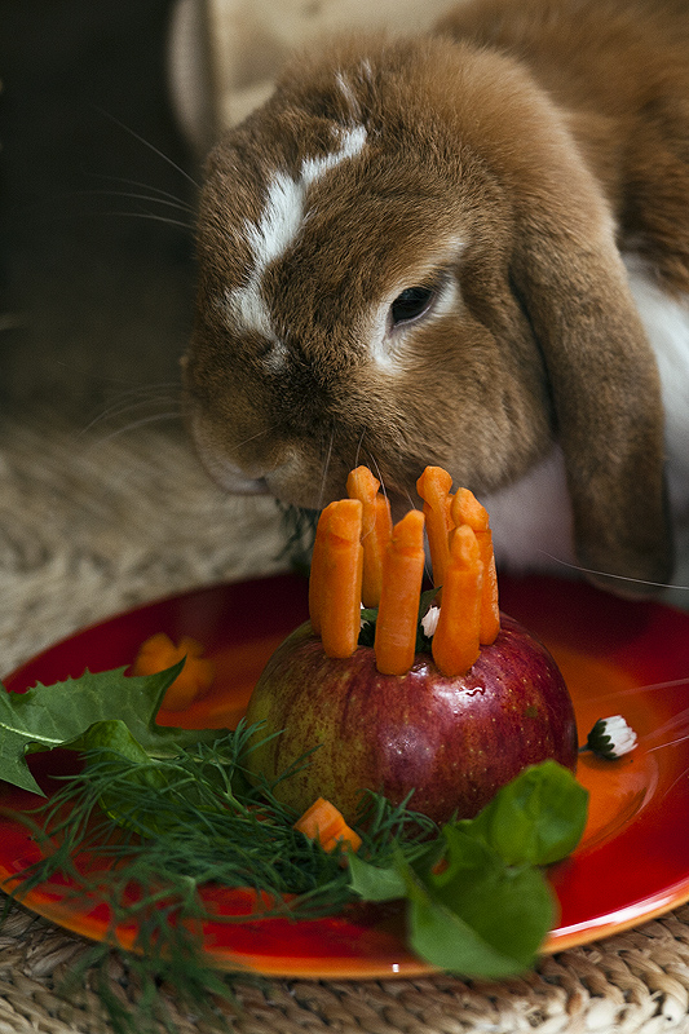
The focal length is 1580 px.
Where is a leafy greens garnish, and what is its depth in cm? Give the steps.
Position in the image: (486, 878)
Endpoints: (414, 948), (582, 787)
Size in pixels = sqrt((582 - 414)**2 + (948 - 787)**2) = 233 px
True size ~ 4.8 cm
Depth = focal length * true size / size in pixels = 1580 * 4.8 / 233 = 32.5 cm
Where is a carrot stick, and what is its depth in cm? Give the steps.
Position in the image: (401, 596)
Endpoints: (391, 674), (413, 509)
Size in pixels = sqrt((413 - 391)**2 + (674 - 509)**2) = 166 px
True size ~ 3.8 cm
Depth = focal length * true size / size in pixels = 1580 * 3.8 / 166 = 36.2 cm
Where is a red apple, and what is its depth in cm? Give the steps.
Position in the image: (410, 724)
Endpoints: (250, 721), (573, 719)
Size in pixels = sqrt((573 - 250)**2 + (721 - 719)**2) = 323 px
True size ~ 7.5 cm
Depth = focal length * true size / size in pixels = 1580 * 7.5 / 323 = 36.7 cm
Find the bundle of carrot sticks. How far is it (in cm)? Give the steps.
Position in the image: (400, 573)
Endpoints: (319, 526), (498, 624)
Size in pixels = sqrt((498 - 319)**2 + (624 - 526)**2) = 204 px
True size ~ 4.8 cm
Depth = focal length * true size / size in pixels = 1580 * 4.8 / 204 = 37.2 cm
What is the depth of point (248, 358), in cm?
41.8
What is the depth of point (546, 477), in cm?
45.2
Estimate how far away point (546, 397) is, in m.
0.436
